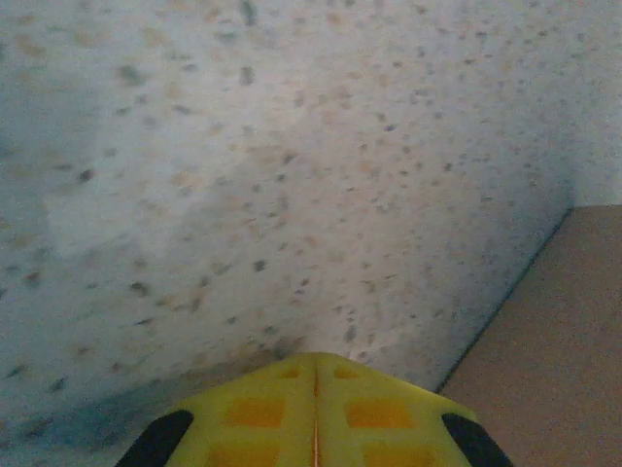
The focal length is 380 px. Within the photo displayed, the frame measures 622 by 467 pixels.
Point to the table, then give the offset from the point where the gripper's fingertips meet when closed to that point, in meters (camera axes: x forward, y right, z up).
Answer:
(242, 175), offset (-0.013, -0.016, 0.046)

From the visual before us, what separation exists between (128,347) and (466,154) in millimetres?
117

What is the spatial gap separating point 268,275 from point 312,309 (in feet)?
0.06

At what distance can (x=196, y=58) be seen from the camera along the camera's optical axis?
0.228 ft

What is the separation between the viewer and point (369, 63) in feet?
0.31

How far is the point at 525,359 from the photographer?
13.2 centimetres

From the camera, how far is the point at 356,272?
0.349 feet

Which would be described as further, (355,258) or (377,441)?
(355,258)

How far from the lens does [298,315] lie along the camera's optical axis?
96 mm

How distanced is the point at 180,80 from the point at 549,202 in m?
0.18

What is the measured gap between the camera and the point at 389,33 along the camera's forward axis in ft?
0.32

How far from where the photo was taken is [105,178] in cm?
6.4

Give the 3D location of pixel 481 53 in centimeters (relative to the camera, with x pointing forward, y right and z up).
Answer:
(12.5, 5.7, 6.0)

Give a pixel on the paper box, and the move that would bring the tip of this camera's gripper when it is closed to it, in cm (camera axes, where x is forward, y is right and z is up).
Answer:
[554,341], offset (3.8, 8.4, -0.4)

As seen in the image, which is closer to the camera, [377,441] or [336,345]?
[377,441]

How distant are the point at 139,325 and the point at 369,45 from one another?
0.08 metres

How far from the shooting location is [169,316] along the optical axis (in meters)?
0.07

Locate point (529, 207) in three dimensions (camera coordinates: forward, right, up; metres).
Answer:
(0.168, 0.097, 0.011)

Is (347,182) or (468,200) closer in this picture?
(347,182)
